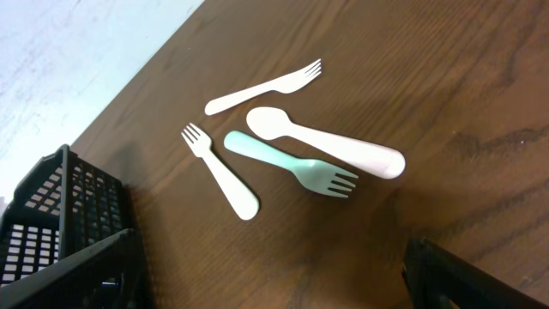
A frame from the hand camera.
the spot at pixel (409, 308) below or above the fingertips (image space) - Below.
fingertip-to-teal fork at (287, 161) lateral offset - Right 0.013 meters.
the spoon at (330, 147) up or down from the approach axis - Down.
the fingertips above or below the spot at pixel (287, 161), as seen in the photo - Below.
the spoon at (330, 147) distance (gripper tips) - 0.151 meters.
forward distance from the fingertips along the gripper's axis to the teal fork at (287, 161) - 0.152 meters.
